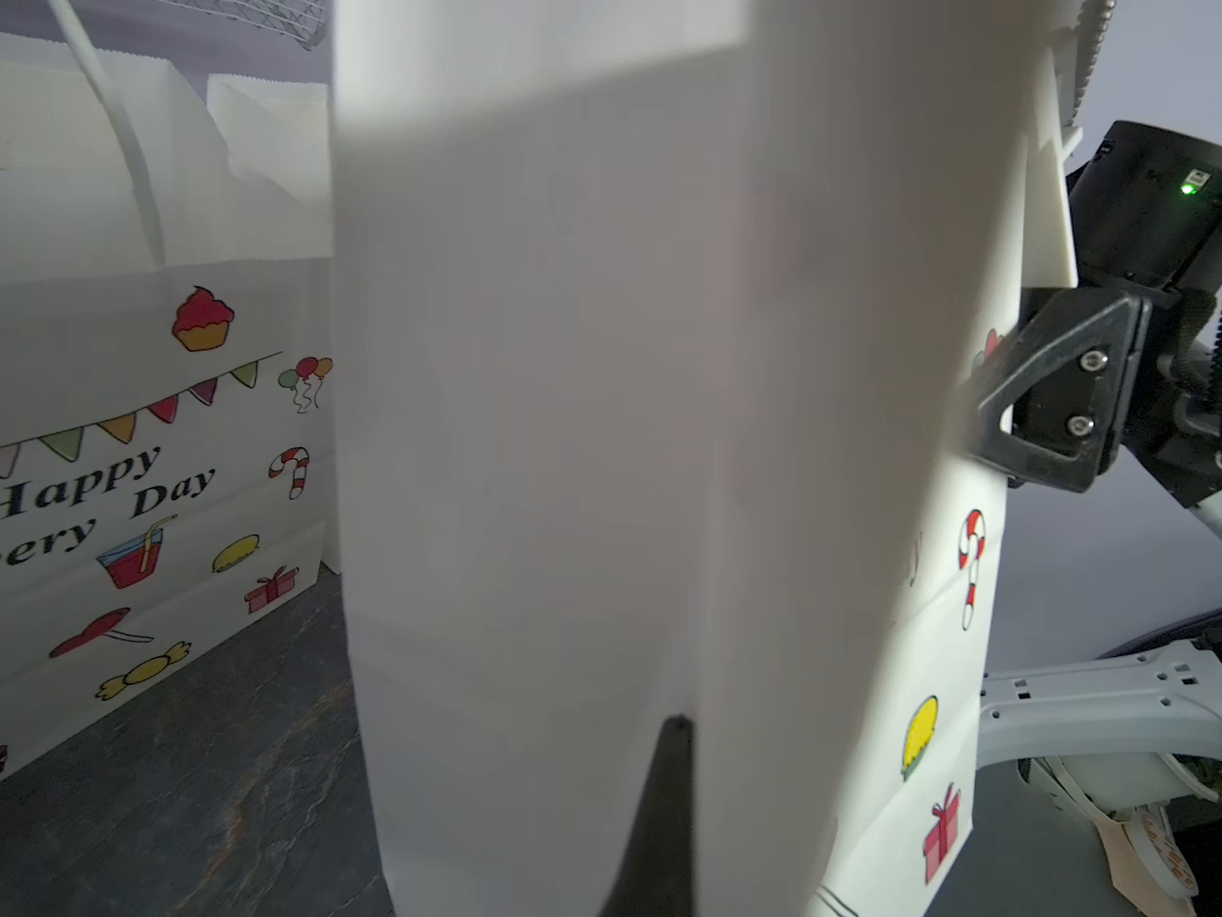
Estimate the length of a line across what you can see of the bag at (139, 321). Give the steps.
Real size ≈ 31.0 cm
Edge pixels: (139, 57), (139, 692)
Size in the image = 692 − 57 = 635 px
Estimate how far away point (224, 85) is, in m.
0.257
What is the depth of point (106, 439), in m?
0.191
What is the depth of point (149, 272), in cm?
17.1
